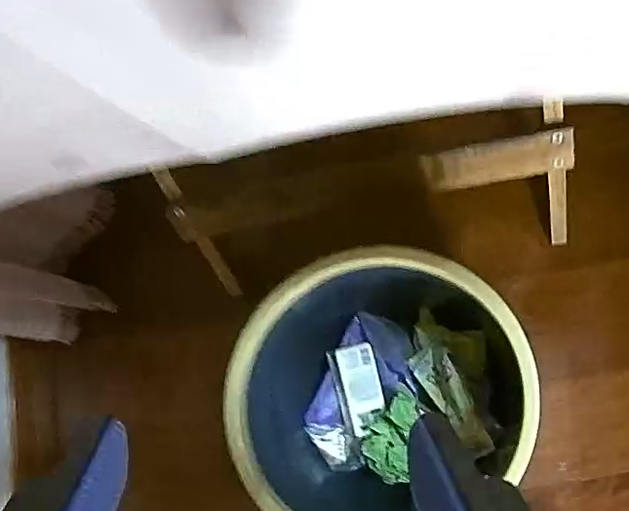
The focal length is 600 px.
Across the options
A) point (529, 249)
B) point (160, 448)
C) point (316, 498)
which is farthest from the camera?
point (160, 448)

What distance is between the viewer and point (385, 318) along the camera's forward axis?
0.591 metres

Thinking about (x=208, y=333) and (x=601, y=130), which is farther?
(x=208, y=333)

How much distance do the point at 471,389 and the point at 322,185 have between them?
0.250 metres

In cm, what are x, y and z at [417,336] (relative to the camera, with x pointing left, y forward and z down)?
(-10.1, 57.6, 7.9)

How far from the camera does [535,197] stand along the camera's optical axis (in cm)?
66.5

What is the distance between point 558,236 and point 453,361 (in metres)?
0.199

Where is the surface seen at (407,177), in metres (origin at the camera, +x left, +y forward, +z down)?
(-0.092, 0.586, -0.077)

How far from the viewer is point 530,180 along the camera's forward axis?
67.1cm

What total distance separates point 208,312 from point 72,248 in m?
0.220

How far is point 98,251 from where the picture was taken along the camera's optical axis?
868mm

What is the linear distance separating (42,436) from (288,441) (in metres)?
0.454

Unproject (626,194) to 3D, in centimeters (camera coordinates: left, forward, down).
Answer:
(-36.8, 63.6, -7.2)

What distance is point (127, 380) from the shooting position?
0.811m

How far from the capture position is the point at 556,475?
1.938 feet

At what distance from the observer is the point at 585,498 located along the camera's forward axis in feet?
1.888

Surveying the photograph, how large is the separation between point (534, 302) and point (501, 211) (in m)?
0.113

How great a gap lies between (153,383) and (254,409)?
12.59 inches

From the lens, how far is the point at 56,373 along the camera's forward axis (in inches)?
33.23

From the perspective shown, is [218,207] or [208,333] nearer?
[218,207]

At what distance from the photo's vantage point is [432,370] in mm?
572

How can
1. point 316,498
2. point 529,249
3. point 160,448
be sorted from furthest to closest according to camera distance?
point 160,448 > point 529,249 > point 316,498

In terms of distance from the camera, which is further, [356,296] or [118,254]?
[118,254]
